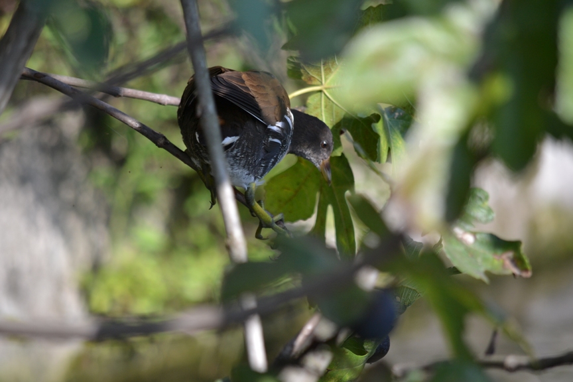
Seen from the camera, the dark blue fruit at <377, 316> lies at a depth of 73.6 centimeters.
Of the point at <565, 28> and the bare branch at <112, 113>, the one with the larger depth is the bare branch at <112, 113>.
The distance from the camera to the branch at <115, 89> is 94.0 centimeters.
